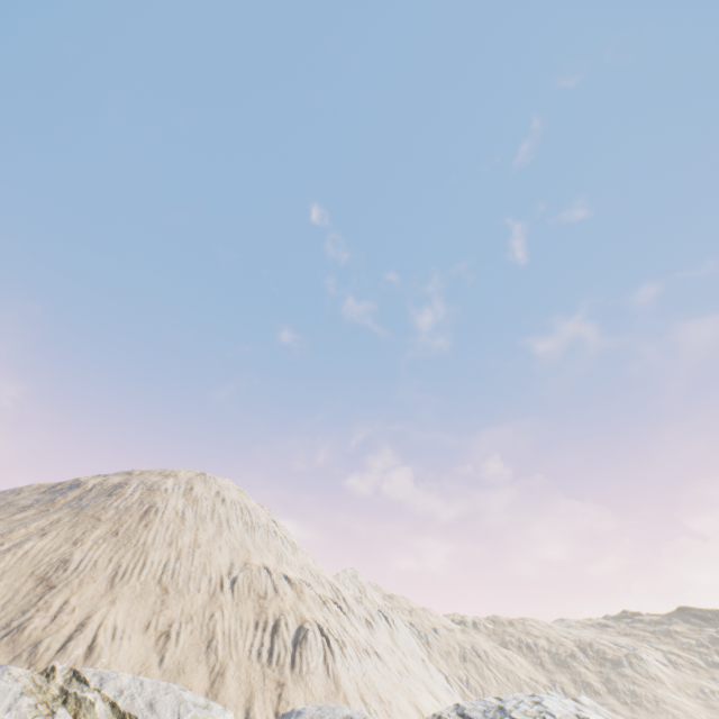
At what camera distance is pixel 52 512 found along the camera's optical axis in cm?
6216

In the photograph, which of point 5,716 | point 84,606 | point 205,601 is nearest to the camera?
point 5,716

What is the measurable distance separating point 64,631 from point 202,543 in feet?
85.2

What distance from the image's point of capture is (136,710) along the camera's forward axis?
20.1 metres

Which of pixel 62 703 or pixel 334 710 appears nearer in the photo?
pixel 62 703

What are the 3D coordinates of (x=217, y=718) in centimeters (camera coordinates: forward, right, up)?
(2284, -903, -2281)

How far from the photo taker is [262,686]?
3738cm

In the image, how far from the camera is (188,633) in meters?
42.5

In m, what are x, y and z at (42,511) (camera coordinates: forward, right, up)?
(63.62, -56.17, -26.94)

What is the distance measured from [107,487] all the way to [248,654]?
52.9 metres

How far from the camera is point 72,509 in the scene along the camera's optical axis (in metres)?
64.0

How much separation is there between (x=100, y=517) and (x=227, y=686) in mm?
39270

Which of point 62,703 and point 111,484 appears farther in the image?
point 111,484

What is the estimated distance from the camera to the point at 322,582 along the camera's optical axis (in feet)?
243

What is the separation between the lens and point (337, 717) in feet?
74.1

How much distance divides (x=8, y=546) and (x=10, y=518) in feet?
47.6

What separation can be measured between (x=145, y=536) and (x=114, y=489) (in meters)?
21.5

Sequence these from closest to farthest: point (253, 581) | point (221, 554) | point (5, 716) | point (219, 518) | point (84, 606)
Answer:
point (5, 716) → point (84, 606) → point (253, 581) → point (221, 554) → point (219, 518)

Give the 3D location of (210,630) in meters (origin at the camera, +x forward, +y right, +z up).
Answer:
(43.72, -18.10, -32.99)

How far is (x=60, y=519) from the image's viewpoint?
194 feet

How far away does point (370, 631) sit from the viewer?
6700 centimetres

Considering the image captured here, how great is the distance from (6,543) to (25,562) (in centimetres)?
712

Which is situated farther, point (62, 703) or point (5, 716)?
point (62, 703)
